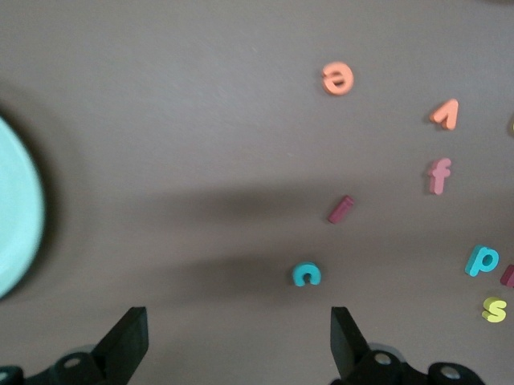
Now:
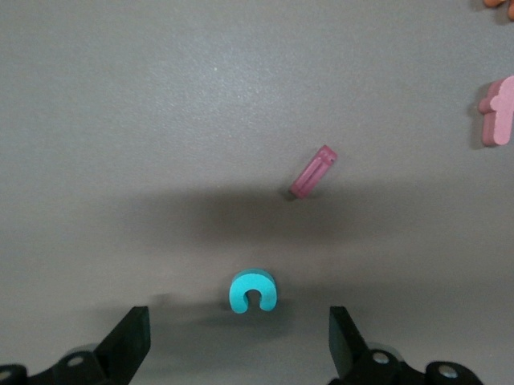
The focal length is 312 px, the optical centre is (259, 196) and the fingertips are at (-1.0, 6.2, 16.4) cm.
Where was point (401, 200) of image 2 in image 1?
[388, 225]
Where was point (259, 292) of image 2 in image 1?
[309, 274]
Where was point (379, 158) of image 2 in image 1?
[376, 202]
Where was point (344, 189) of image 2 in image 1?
[359, 221]
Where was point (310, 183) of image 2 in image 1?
[340, 216]
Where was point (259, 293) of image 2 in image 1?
[309, 274]
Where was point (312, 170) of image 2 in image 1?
[341, 209]
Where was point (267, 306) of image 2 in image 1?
[315, 282]
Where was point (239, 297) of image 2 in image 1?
[300, 275]
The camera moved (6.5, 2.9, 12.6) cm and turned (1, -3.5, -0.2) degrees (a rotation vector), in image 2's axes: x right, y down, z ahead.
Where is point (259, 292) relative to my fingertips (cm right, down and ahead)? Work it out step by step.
Match in image 1: (309, 274)
Lens distortion: small
Without the rotation = (309, 274) rotated by (-1, 3.5, 0.2) degrees = (329, 281)
Disparity in x = 329 - 259 = 70 px
Pixels from centre = 329 - 259 = 70 px
Depth = (focal length * move right - pixels from centre * move ahead) / disparity = (312 * 6.5 - 70 * 12.6) / 70 = (2028 - 882) / 70 = 1146 / 70 = 16.4 cm
Right of the camera = (x - centre x) * depth / focal length = (259 - 259) * 16.4 / 312 = 0.0 cm
Down from the camera = (y - centre y) * depth / focal length = (292 - 196) * 16.4 / 312 = 5.0 cm
Offset = (right, down, depth) - fingertips = (0.0, 5.0, 16.4) - (-1.0, 6.2, 16.4) = (1.0, -1.2, 0.0) cm
Between the fingers? maybe
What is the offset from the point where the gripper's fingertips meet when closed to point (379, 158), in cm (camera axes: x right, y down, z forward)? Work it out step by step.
Match in image 1: (376, 202)
Lens distortion: small
Without the rotation = (376, 202) rotated by (-1, 3.5, 0.2) degrees = (398, 208)
Disparity in y = 208 - 158 = 50 px
Pixels from centre = 208 - 196 = 12 px
Depth = (focal length * move down - pixels from centre * move ahead) / disparity = (312 * 2.9 - 12 * 12.6) / 50 = (904.8 - 151.2) / 50 = 753.6 / 50 = 15.1 cm
Right of the camera = (x - centre x) * depth / focal length = (379 - 259) * 15.1 / 312 = 5.8 cm
Down from the camera = (y - centre y) * depth / focal length = (158 - 196) * 15.1 / 312 = -1.8 cm
Offset = (right, down, depth) - fingertips = (5.8, -1.8, 15.1) - (-1.0, 6.2, 16.4) = (6.8, -8.0, -1.3) cm
Between the fingers? no
